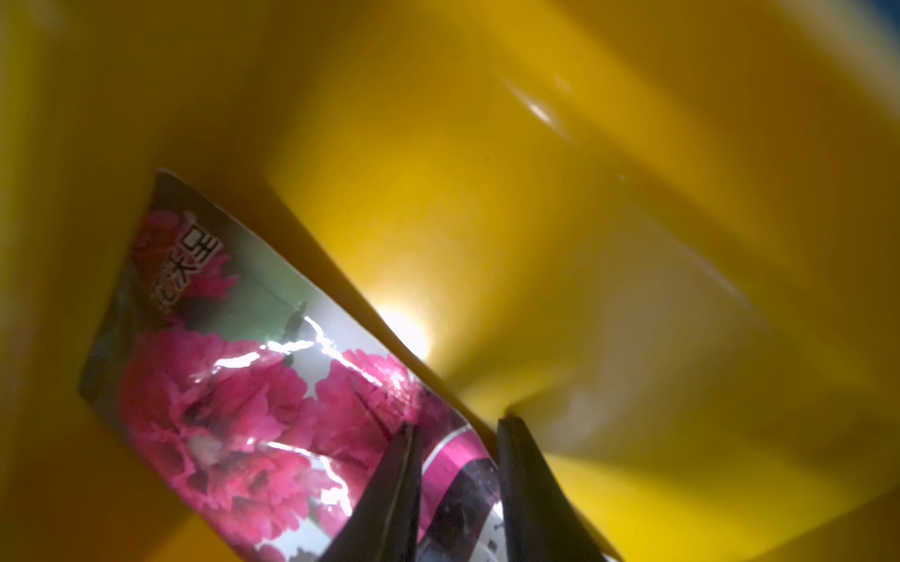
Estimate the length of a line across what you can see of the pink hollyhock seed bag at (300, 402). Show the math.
True span ≈ 7.6 cm
Opposite edges: (200, 514), (365, 331)
Apparent span = sqrt((365 - 200)^2 + (514 - 331)^2) = 246 px
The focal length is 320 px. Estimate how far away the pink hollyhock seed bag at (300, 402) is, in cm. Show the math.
Depth = focal length * true span / apparent span = 320 * 7.6 / 246 = 9.9 cm
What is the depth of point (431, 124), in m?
0.080
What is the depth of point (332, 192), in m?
0.090
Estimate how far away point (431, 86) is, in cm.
7.8
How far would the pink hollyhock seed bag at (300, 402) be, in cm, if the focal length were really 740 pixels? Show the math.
Depth = focal length * true span / apparent span = 740 * 7.6 / 246 = 22.9 cm
